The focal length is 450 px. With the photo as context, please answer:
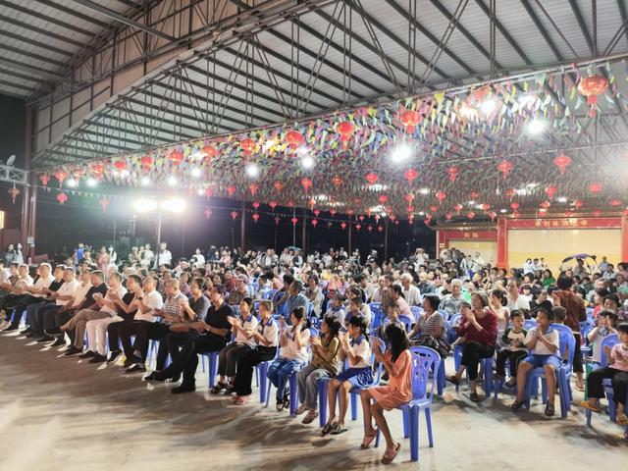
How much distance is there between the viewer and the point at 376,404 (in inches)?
127

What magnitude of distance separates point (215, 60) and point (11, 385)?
6.61 meters

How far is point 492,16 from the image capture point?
16.4 feet

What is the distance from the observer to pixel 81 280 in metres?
6.68

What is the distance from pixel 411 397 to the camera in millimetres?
3258

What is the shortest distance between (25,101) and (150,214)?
19.9 ft

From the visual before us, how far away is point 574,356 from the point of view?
16.3 feet

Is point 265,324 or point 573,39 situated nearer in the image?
point 265,324

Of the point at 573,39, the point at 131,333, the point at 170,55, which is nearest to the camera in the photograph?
the point at 131,333

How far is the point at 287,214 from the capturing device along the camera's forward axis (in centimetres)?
2342

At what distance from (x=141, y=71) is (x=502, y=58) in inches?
271

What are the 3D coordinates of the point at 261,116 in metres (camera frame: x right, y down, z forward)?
(-1.35, -3.07, 11.55)

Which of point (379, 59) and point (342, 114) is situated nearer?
point (342, 114)

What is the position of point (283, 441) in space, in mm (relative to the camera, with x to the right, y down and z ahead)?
(-237, 1578, 3445)

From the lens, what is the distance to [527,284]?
299 inches

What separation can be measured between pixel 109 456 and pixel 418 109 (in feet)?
17.5

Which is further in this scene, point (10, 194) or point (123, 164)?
point (10, 194)

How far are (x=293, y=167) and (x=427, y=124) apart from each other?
5.01 metres

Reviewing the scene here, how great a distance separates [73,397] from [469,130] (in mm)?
9400

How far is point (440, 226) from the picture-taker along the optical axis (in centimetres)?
2628

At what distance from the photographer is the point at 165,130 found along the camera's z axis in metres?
12.8

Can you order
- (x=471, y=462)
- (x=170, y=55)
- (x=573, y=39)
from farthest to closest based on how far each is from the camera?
(x=170, y=55), (x=573, y=39), (x=471, y=462)

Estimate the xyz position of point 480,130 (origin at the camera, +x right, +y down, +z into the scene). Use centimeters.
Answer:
(364, -231, 983)
